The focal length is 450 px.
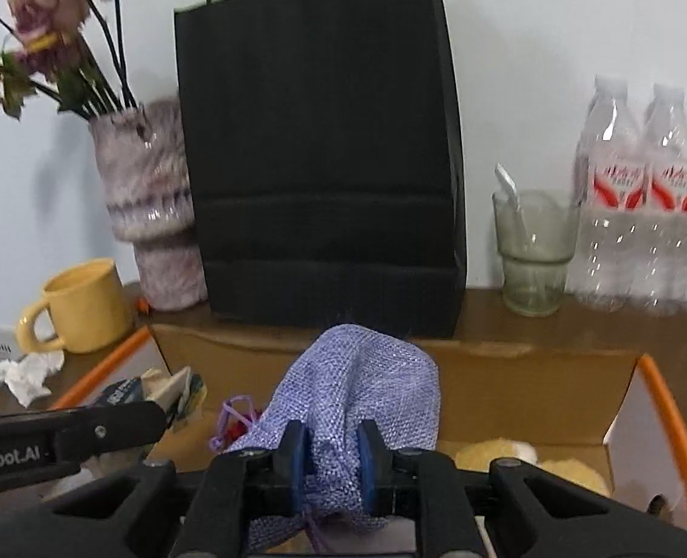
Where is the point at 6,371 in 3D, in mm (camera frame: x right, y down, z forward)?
(-365, 90, 379)

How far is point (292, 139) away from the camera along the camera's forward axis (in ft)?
1.23

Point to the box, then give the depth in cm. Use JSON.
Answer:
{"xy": [669, 415], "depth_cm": 16.3}

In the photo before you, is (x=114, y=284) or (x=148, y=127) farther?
(x=114, y=284)

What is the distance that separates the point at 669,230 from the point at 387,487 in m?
0.41

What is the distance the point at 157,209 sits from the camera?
0.45 m

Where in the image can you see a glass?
(533,252)

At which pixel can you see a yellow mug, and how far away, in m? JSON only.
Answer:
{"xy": [86, 307], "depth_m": 0.423}

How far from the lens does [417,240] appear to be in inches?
14.40

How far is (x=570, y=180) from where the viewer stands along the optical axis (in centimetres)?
41.5

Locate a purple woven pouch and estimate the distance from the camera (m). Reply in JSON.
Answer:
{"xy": [361, 391], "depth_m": 0.156}

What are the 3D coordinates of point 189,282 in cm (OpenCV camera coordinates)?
(-17.8, 0.2, 50.2)

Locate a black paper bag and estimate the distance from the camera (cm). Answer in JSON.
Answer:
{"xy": [324, 156], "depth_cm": 37.1}

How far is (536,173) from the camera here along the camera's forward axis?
42.4 cm

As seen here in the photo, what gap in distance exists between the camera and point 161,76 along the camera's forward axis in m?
0.51

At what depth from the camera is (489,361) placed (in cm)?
23.9

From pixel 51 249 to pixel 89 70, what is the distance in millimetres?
482

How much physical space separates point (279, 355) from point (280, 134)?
201 mm

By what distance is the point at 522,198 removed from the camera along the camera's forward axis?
0.42 metres

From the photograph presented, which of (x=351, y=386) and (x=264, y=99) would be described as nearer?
(x=351, y=386)

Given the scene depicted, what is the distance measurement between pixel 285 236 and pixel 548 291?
254mm
